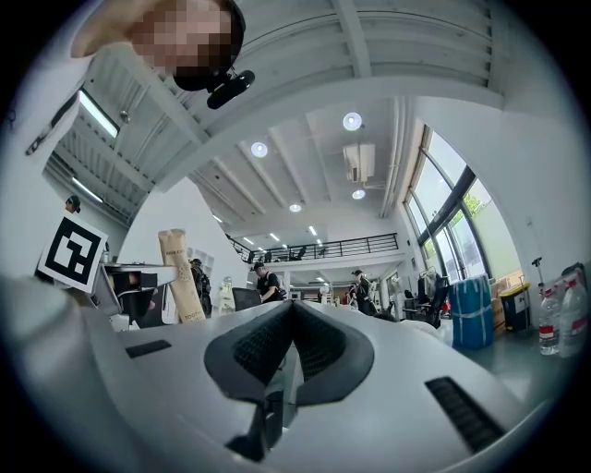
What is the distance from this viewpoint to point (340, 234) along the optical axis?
20.793 ft

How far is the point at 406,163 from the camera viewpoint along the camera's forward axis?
339.4 centimetres

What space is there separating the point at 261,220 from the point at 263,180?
253.8 centimetres

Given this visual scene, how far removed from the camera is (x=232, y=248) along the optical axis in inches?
179.55

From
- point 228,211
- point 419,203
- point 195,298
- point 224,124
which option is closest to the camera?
point 195,298

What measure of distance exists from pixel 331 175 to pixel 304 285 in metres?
5.669

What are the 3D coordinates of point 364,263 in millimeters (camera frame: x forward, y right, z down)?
(5499, 2908, 1271)

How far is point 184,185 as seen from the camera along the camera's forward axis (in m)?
2.887

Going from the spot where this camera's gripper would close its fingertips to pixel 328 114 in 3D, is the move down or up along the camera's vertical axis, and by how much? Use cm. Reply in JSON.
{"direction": "up", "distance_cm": 375.5}

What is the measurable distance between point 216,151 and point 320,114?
384.0cm

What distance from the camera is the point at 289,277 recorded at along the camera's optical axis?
649.1 cm

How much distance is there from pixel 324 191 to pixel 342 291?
16.641 feet

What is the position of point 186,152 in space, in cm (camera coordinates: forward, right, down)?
(148.1, -152.7, -112.9)

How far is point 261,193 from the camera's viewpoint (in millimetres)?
7010

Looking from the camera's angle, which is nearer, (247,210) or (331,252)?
(331,252)

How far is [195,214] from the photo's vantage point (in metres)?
3.221

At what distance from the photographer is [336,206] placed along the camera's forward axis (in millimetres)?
6865

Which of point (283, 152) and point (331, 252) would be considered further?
point (331, 252)

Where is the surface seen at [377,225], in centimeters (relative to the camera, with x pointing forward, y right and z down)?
(590.3, 376.4, -36.7)

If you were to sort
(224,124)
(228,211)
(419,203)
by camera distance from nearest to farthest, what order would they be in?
1. (224,124)
2. (419,203)
3. (228,211)

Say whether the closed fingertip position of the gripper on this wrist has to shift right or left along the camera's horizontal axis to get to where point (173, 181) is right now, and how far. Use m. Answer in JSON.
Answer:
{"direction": "left", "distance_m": 1.966}

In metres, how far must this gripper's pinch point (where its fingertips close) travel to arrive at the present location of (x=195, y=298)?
0.222

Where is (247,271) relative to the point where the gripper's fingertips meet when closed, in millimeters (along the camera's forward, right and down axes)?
(5127, -1913, 1420)

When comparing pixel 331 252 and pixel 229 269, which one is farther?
pixel 331 252

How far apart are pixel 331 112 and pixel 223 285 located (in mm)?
6244

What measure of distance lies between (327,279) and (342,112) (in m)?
7.113

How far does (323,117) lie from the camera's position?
359.5 cm
